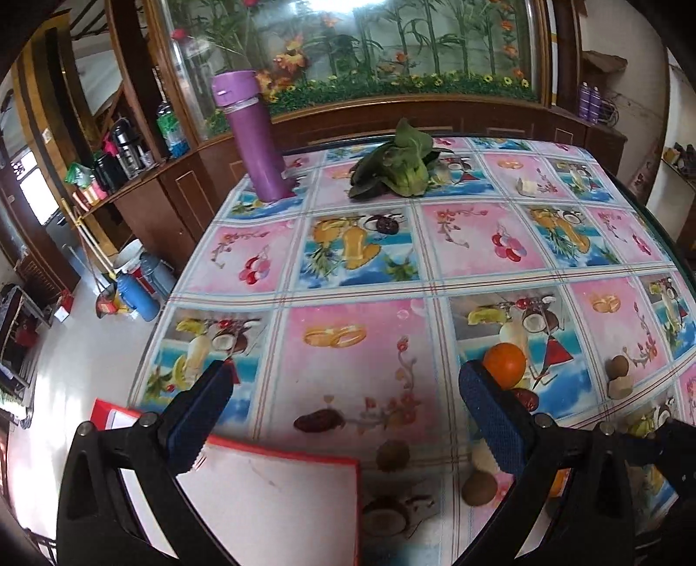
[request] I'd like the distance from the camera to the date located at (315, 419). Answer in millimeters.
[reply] Somewhere near 170 mm.
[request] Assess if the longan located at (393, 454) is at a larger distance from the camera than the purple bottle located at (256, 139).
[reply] nope
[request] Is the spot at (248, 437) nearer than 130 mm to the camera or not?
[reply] nope
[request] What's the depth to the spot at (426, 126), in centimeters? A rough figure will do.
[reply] 101 cm.
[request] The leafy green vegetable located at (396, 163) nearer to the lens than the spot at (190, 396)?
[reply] nope
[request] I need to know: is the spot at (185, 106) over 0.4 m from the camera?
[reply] yep
